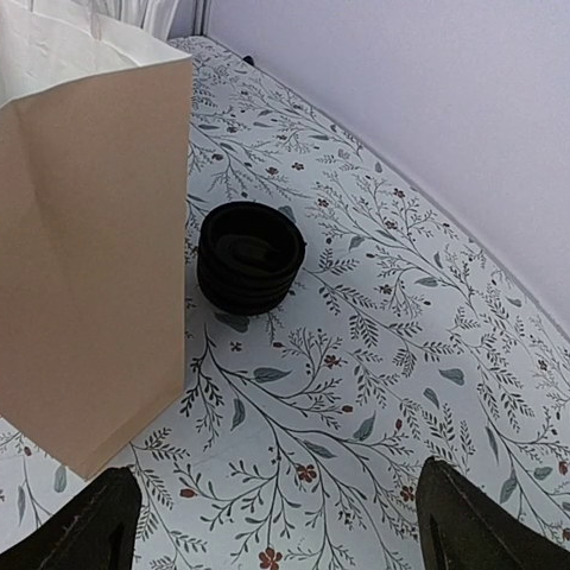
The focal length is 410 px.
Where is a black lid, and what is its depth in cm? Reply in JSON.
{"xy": [251, 255], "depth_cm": 34.6}
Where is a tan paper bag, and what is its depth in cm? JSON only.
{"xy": [39, 113], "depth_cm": 8.8}
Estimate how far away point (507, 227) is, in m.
0.486
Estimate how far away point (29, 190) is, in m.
0.101
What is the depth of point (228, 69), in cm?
68.9
